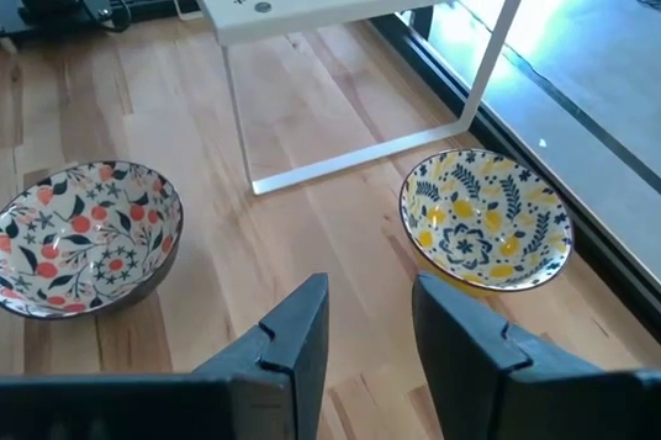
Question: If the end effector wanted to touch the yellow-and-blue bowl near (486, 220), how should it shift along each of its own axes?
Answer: 4.3 in to the right, then 2.3 in down, then 8.2 in forward.

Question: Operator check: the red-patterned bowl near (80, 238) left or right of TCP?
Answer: Left.

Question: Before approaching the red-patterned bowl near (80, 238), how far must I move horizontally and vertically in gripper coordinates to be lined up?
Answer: 7.9 in to the left, then 2.4 in down.

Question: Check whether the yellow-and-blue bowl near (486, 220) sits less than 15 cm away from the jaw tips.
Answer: No.

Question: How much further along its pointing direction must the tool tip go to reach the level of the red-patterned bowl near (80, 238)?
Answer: 6.9 in.

